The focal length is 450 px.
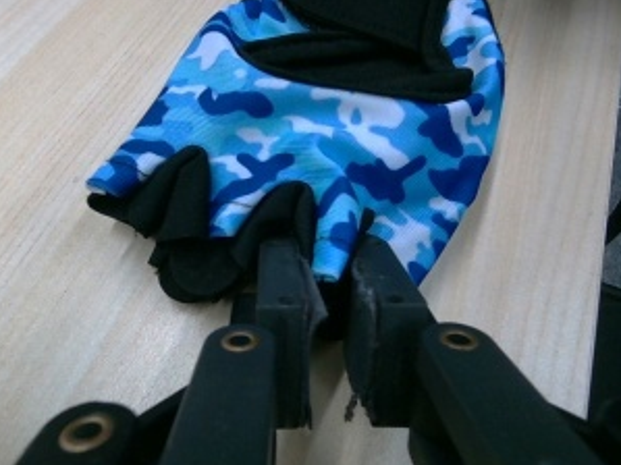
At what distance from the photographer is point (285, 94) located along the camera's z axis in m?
0.102

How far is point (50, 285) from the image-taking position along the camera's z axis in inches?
4.42

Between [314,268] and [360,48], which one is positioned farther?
[360,48]

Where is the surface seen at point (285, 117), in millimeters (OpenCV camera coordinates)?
(-6, -26, 104)

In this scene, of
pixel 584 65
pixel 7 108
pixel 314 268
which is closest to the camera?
pixel 314 268

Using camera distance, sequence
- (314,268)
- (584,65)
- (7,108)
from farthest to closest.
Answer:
(584,65), (7,108), (314,268)

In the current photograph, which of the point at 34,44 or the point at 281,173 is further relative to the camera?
the point at 34,44

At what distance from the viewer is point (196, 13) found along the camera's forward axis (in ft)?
0.540

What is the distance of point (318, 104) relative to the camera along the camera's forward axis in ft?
0.339

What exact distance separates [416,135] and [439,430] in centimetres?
6.6

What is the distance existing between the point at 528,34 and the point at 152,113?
0.455 feet

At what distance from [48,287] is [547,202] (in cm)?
13.9

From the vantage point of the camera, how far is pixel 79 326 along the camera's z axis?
10.8cm

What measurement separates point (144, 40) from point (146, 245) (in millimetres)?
82

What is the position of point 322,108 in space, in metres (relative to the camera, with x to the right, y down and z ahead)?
(0.003, -0.028, 0.104)

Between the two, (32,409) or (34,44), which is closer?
(32,409)

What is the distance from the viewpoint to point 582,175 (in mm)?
139

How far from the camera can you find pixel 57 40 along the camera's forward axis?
154 mm

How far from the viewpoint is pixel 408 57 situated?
0.374 ft

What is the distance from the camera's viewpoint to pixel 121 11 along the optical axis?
163 millimetres

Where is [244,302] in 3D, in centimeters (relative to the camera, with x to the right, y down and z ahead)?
(-1.3, 1.4, 8.8)

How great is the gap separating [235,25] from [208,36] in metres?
0.011

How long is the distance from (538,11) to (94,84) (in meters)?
0.163
